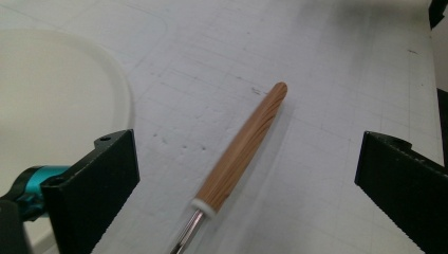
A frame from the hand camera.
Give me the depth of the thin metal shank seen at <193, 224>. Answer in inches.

5.7 in from the camera.

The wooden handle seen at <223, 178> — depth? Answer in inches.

5.6 in, roughly.

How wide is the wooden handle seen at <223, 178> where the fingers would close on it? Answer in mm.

I'd say 17 mm.

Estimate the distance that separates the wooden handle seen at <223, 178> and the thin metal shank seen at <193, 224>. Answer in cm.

3.6 cm or so.

